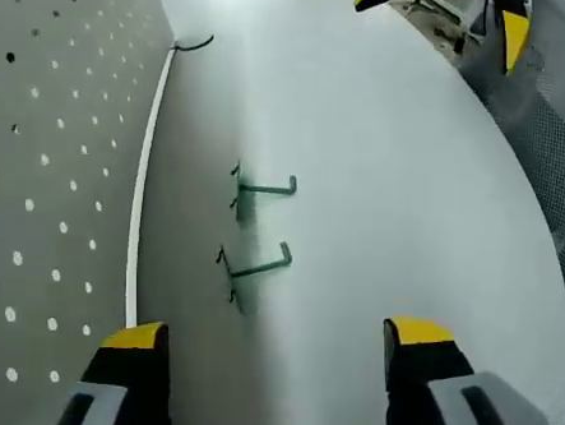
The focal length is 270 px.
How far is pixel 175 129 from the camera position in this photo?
0.756 ft

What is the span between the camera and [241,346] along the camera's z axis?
149mm

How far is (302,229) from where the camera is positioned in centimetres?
18.0

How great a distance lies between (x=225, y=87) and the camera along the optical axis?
0.824ft

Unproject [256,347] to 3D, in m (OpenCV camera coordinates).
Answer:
(-0.015, 0.082, 0.149)

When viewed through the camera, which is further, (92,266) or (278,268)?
(278,268)

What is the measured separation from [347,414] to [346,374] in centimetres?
2.7

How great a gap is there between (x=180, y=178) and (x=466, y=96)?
30.7 centimetres

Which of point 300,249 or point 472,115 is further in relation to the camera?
point 472,115

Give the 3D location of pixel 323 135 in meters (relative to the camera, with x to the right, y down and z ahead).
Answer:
(0.034, -0.062, 0.213)

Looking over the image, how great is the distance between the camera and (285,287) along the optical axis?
16.4 cm

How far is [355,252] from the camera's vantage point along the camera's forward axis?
17.1cm

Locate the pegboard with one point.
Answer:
(3, 143)

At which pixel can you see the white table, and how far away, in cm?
[373, 143], 20.7 cm

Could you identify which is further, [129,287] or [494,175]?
[494,175]

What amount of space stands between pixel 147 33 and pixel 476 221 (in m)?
0.359

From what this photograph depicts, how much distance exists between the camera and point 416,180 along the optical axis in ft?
0.622

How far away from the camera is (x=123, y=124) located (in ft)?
0.583

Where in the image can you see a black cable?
[195, 47]

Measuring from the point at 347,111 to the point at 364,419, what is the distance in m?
0.238
